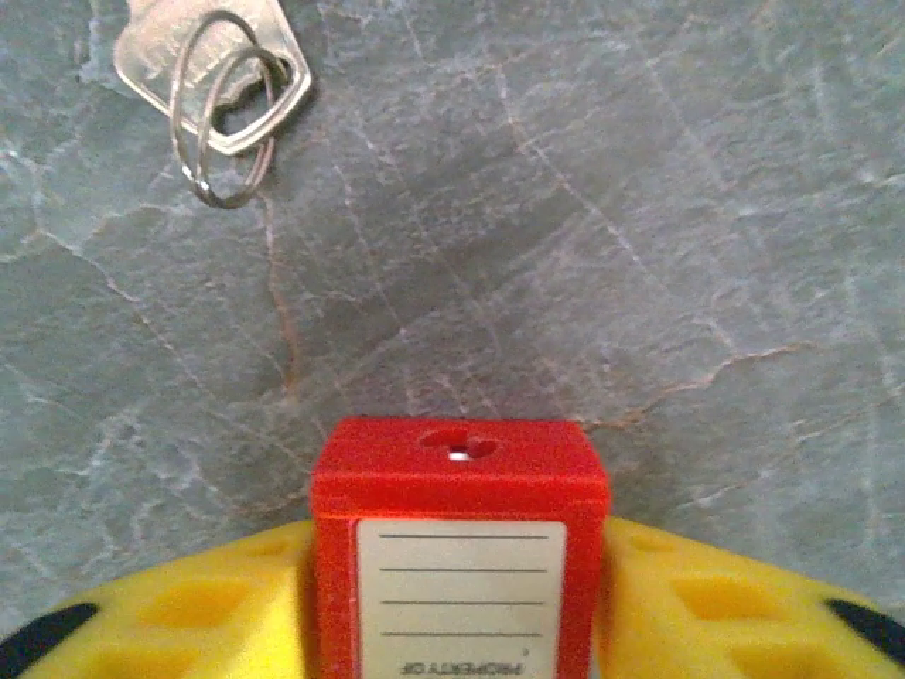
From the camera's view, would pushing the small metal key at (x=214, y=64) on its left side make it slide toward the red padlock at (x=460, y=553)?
Yes.
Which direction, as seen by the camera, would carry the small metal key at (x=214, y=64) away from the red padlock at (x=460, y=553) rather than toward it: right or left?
Left.
